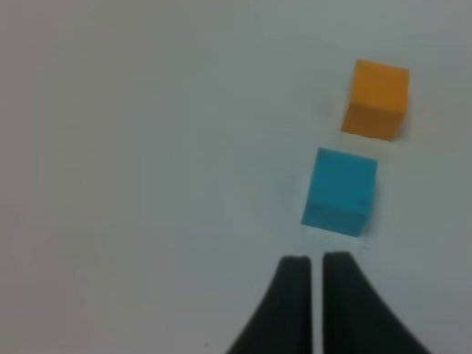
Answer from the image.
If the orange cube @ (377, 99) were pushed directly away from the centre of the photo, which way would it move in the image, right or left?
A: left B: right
B
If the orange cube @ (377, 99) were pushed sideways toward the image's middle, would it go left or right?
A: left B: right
A
